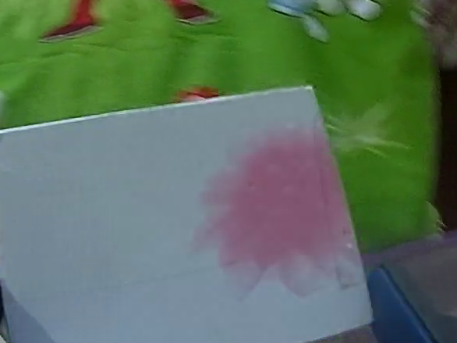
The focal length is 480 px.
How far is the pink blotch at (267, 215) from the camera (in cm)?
11.8
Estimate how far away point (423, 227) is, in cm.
26.2
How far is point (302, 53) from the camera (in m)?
0.306
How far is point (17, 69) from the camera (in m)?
0.296
